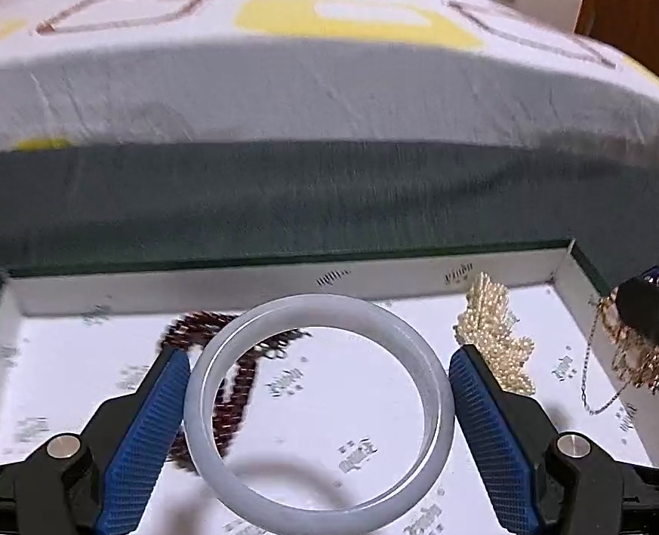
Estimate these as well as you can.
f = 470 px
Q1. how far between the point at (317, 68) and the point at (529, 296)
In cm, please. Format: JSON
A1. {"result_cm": 27.1}

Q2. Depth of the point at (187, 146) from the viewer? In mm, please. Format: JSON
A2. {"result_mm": 385}

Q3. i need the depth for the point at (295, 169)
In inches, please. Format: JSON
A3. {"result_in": 14.5}

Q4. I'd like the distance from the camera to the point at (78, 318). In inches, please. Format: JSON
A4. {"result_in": 8.9}

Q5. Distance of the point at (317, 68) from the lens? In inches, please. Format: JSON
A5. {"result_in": 15.5}

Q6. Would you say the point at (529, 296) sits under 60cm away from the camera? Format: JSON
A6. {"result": true}

